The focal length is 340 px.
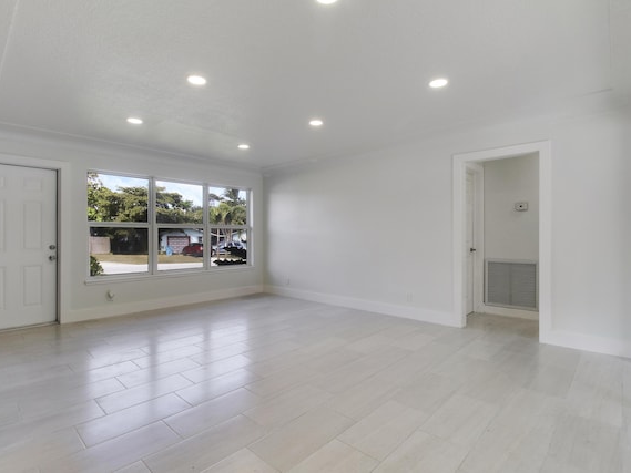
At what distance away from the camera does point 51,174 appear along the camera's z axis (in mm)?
4656

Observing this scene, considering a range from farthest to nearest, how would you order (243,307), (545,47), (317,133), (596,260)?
1. (243,307)
2. (317,133)
3. (596,260)
4. (545,47)

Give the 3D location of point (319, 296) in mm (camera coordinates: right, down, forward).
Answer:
(72, 1061, 6093)

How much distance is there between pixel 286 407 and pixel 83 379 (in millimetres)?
1790

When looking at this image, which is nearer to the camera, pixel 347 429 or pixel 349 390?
pixel 347 429

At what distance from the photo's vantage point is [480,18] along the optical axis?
2.10 meters

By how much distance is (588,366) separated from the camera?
3164 millimetres

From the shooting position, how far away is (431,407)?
2415mm

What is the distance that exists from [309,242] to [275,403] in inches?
157

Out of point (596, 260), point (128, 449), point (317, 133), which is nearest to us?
point (128, 449)

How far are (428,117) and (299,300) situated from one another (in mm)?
3720

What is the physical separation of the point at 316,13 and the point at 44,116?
11.1ft

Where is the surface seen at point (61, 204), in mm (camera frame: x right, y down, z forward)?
(-3500, -442, 4659)

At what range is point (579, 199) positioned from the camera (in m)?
3.67

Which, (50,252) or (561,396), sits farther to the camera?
(50,252)

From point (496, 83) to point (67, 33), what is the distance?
10.8 ft

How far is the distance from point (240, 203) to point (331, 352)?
4246mm

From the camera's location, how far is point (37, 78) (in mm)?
2786

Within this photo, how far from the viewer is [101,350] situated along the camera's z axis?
3.53 meters

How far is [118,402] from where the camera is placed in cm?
245

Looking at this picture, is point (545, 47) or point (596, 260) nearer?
point (545, 47)

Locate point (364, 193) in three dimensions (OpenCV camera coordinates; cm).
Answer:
(77, -69, 547)

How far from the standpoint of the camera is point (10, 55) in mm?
2437
